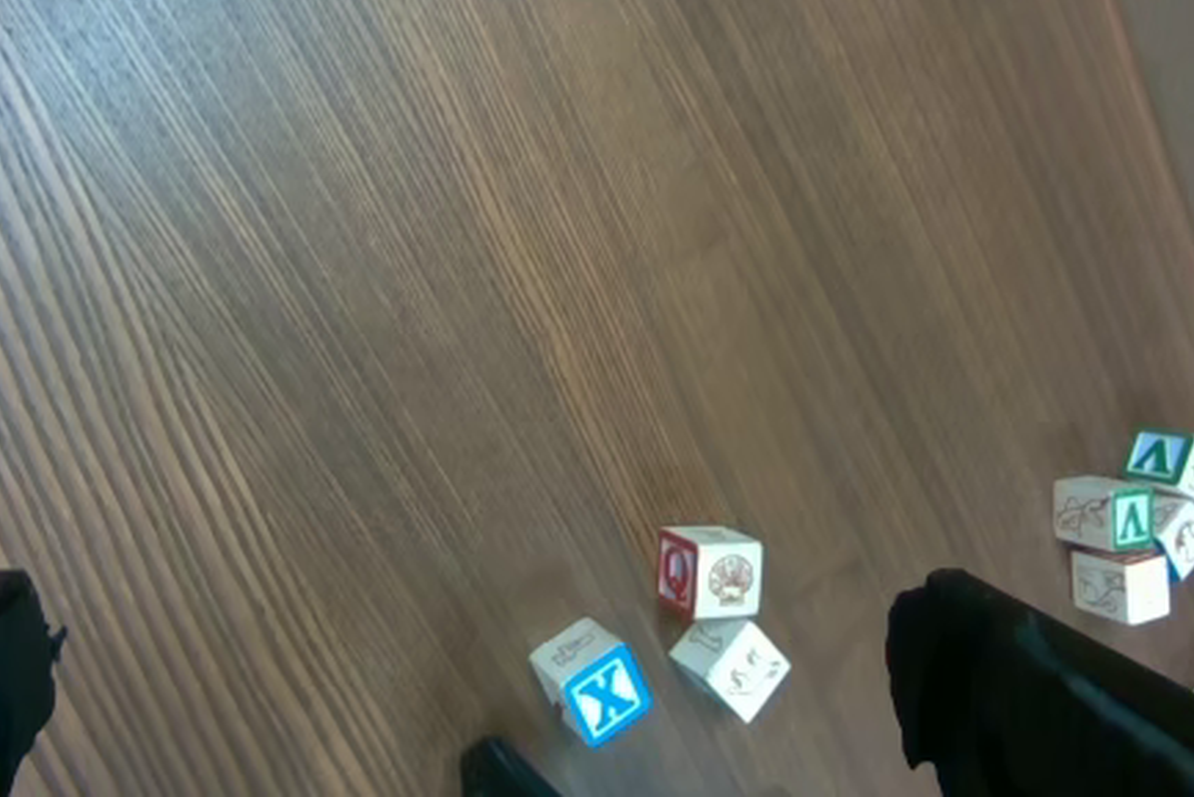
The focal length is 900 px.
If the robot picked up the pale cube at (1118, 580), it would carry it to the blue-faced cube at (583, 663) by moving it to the left in the frame.
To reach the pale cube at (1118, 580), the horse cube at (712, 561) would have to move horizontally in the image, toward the right.
